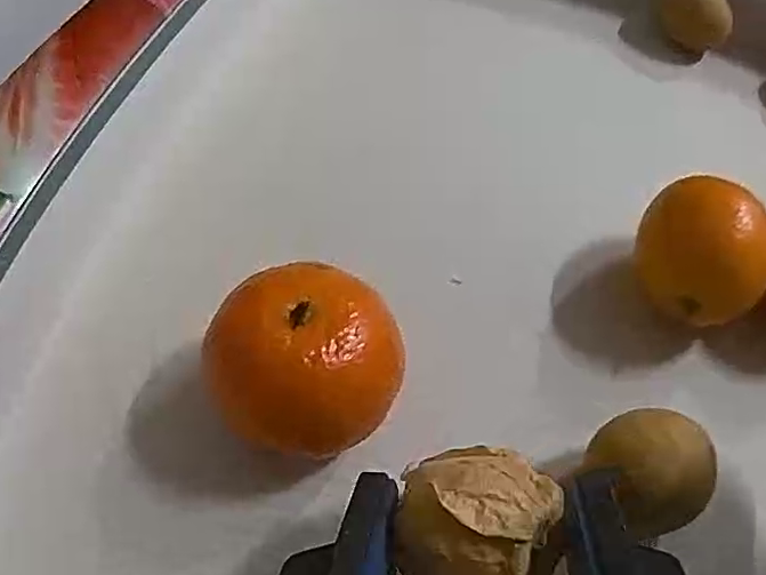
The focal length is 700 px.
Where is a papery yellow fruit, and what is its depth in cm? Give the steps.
Position in the image: (482, 540)
Edge pixels: (397, 524), (558, 538)
Size in pixels = √((558 − 397)² + (538 − 524)²) = 162 px
True size ≈ 2.5 cm
Distance = focal length × true size ÷ size in pixels = 700 × 2.5 ÷ 162 = 10.8 cm
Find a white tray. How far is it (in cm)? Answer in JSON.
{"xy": [385, 134], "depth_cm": 19.0}
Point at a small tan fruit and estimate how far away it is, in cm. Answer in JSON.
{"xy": [653, 471], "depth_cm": 12.6}
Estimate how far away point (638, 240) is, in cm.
16.0
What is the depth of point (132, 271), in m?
0.155
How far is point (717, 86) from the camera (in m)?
0.230
